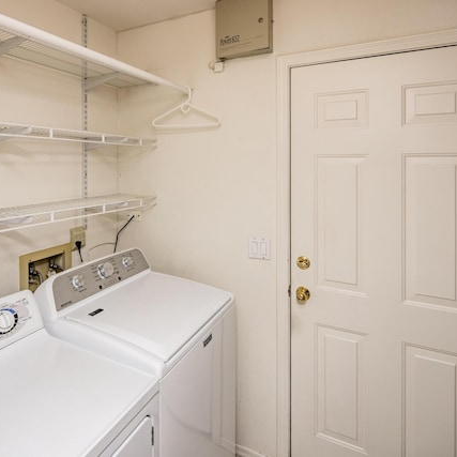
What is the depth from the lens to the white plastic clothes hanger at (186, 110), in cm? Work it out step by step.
Edges: (151, 122), (221, 122)
Actual span parallel to the image plane ≈ 39.7 cm
Span in the image = 221 - 151 = 70 px
Focal length ≈ 360 px
Depth = focal length * actual span / span in the image = 360 * 39.7 / 70 = 204.2 cm
